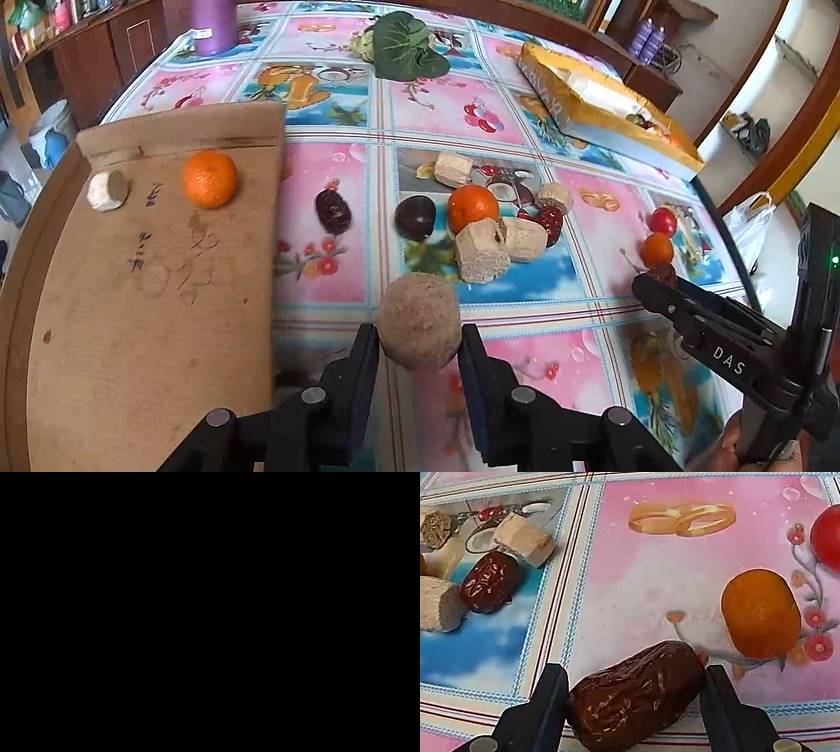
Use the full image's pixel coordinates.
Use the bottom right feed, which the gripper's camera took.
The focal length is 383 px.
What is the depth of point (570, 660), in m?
0.15
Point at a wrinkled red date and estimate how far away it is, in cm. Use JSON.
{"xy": [636, 705], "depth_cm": 10.1}
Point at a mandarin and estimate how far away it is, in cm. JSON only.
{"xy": [762, 614], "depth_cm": 12.5}
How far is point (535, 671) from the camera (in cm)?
15.4
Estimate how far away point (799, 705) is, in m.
0.12
